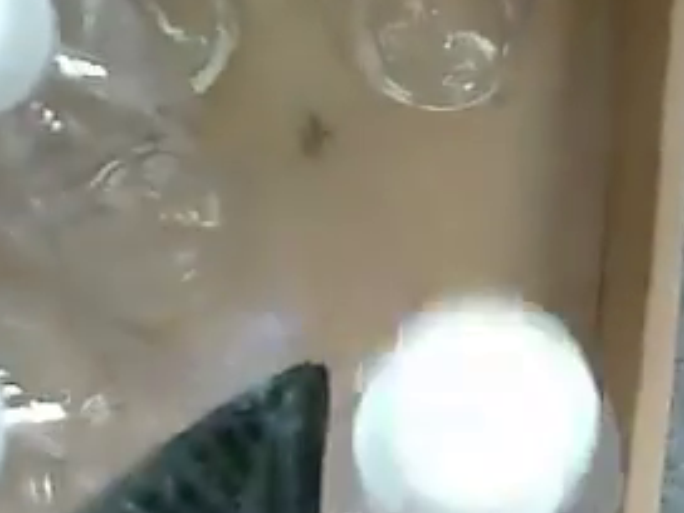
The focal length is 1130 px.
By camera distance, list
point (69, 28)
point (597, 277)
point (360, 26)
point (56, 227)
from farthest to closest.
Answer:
point (597, 277) → point (360, 26) → point (56, 227) → point (69, 28)

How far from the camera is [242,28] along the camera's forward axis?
0.817 feet

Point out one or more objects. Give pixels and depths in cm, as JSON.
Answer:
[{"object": "cardboard box", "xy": [657, 192], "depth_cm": 19.5}]

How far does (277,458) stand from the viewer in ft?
0.37

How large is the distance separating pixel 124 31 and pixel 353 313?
8.9cm

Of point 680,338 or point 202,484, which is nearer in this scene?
point 202,484

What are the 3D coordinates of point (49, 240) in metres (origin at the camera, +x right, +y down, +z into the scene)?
(-0.044, -0.003, 0.176)

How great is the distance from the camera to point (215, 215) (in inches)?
9.48

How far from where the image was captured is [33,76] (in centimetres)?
13.3

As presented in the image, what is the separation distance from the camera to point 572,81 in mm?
241

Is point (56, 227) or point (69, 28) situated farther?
point (56, 227)

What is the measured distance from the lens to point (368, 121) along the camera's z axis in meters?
0.24

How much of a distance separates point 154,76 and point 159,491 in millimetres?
85

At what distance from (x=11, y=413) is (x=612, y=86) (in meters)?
0.15

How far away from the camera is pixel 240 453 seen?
11.3 cm

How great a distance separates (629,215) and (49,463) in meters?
0.12

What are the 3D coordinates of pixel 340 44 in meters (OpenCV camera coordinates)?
(0.000, -0.044, 0.234)

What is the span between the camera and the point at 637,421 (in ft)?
0.62
